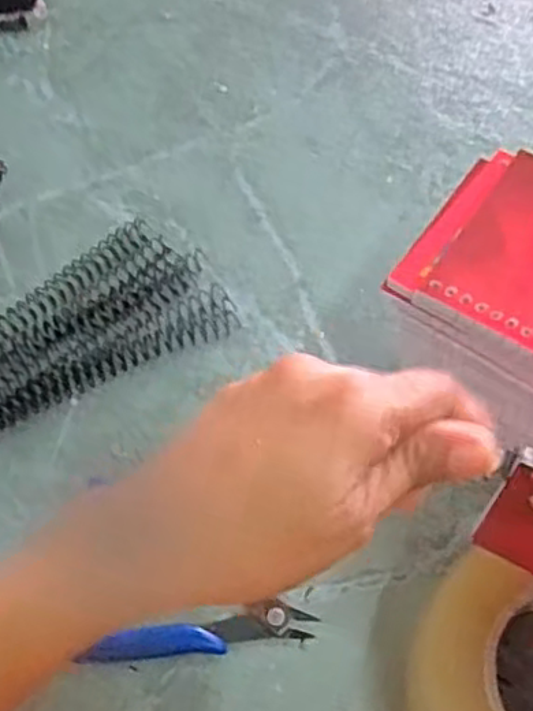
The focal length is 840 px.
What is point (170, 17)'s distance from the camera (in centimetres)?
57.0

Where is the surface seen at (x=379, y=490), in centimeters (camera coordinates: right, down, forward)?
(3.3, 4.0, 24.5)

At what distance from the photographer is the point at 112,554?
0.761 ft

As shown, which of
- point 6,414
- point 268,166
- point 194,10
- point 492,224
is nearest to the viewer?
point 492,224

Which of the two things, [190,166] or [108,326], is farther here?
[190,166]

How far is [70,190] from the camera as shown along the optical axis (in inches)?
19.76

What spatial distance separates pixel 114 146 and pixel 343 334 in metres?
0.186

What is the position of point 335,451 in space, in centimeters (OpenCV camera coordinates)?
(1.9, 2.7, 22.8)

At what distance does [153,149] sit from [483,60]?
206 mm

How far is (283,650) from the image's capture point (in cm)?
36.4

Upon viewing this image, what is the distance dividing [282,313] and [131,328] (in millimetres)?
79

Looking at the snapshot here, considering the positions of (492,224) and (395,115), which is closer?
(492,224)

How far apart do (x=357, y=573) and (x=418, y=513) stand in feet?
0.140

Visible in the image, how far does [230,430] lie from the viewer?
0.237 m

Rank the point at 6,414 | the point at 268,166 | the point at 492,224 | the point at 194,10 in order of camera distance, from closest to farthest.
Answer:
the point at 492,224, the point at 6,414, the point at 268,166, the point at 194,10

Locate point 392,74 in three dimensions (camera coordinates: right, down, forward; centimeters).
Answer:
(7.5, -16.5, 53.8)

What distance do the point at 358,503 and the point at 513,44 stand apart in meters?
0.404

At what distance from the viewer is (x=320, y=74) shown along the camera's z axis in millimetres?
542

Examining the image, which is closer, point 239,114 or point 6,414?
point 6,414

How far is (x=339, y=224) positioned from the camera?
1.587 ft

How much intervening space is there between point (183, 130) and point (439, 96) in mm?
152

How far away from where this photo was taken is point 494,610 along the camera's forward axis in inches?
12.43

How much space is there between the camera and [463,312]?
325 millimetres
